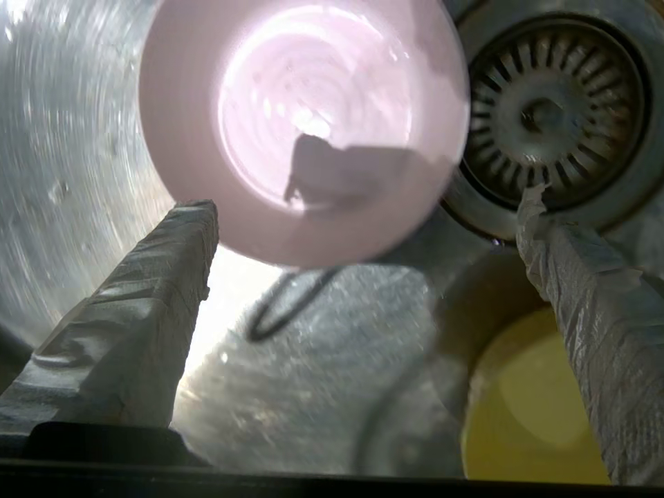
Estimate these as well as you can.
The depth of the yellow-green bowl near <536, 408> is 22 cm.
The drain near <550, 113> appears at a camera distance of 19 cm.
Between the pink bowl near <299, 131> and the spot at <414, 220>, the nearer to the camera turns out to be the spot at <414, 220>.
A string stretched from the pink bowl near <299, 131> to the yellow-green bowl near <536, 408> would measure 18 cm.
The spot at <235, 317> has a depth from the camera of 24 cm.
